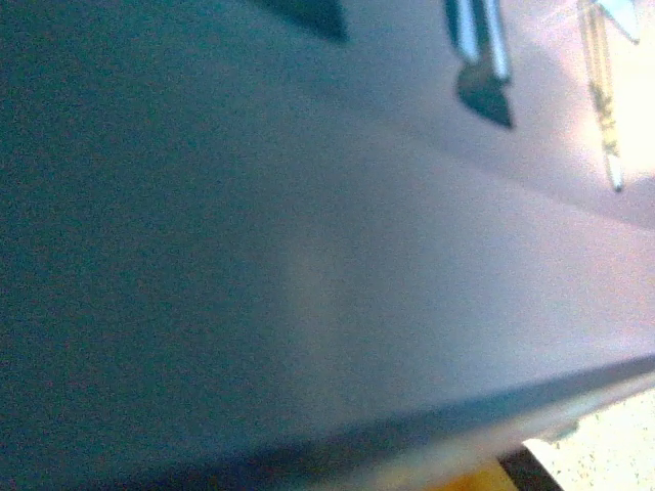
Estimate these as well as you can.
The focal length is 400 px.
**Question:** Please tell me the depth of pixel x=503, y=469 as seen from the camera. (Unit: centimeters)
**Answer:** 5.4 cm

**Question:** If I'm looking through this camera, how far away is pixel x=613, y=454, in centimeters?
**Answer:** 24.1 cm

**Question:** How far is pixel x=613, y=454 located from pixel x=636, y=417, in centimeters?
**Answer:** 5.1 cm

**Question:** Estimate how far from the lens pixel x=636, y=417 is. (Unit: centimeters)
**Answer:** 27.3 cm

